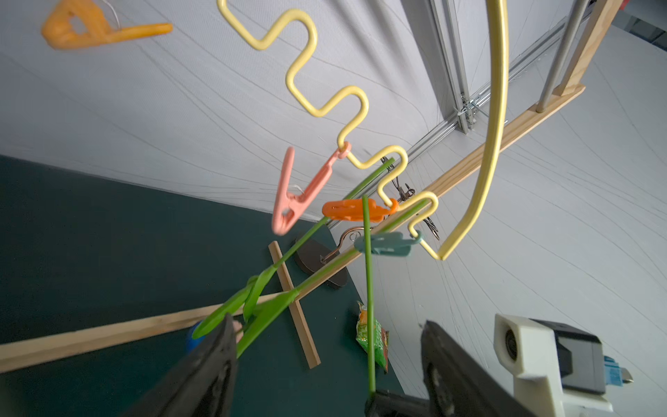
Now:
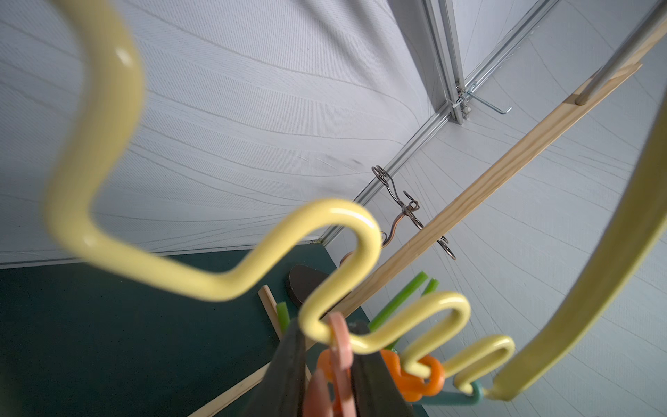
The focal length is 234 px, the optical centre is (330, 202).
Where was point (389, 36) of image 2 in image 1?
[405, 45]
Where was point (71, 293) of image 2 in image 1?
[134, 206]
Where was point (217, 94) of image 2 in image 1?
[264, 71]
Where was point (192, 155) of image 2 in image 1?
[236, 117]
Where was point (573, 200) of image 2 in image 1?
[556, 211]
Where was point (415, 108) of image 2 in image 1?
[425, 113]
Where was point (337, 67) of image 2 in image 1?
[359, 64]
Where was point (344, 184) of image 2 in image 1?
[354, 171]
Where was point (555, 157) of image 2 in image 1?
[545, 171]
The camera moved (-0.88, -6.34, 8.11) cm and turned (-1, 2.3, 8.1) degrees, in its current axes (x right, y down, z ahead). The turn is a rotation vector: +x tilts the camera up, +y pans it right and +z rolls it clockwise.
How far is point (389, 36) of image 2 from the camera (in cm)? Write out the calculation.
Match in image 1: (405, 45)
Lens distortion: small, but non-square pixels can throw off triangulation
Depth ≈ 37.9 cm
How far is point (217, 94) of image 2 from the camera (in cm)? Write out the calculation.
Match in image 1: (264, 71)
Lens distortion: small, but non-square pixels can throw off triangulation
Depth ≈ 29.8 cm
